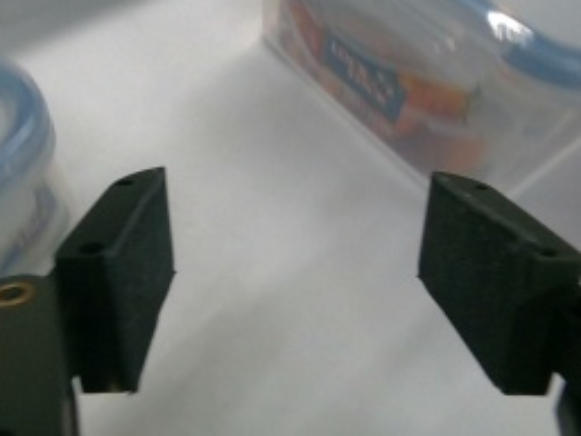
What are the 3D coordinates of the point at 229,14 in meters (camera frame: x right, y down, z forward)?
(-0.026, -0.085, 0.204)

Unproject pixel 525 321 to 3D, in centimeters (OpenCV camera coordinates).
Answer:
(3.7, 1.7, 8.0)

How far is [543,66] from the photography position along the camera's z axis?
10.6cm

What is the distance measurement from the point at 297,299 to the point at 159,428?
5.0 cm

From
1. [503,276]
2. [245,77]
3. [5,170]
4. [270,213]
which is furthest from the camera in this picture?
[245,77]

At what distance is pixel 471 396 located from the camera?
0.435 ft

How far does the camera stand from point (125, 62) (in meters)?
0.185

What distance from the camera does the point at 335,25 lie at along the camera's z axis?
0.152m

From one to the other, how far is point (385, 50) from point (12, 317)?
0.383 ft

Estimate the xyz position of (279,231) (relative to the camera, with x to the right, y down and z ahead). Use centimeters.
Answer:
(-0.4, 0.4, 15.4)

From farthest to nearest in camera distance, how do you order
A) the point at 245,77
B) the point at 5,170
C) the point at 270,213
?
the point at 245,77
the point at 270,213
the point at 5,170

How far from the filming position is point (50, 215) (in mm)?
131

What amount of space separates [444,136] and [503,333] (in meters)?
0.077

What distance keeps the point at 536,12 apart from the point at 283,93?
85mm

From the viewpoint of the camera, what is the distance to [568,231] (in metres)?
0.162

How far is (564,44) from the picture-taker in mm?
106

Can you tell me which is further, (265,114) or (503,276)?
(265,114)

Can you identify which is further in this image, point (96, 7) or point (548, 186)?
point (96, 7)

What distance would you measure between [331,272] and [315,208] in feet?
0.074

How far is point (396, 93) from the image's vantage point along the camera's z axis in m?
0.149

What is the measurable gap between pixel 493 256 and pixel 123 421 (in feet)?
0.314

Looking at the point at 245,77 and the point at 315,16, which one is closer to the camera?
the point at 315,16

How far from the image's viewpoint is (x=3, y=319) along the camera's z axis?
6.6cm
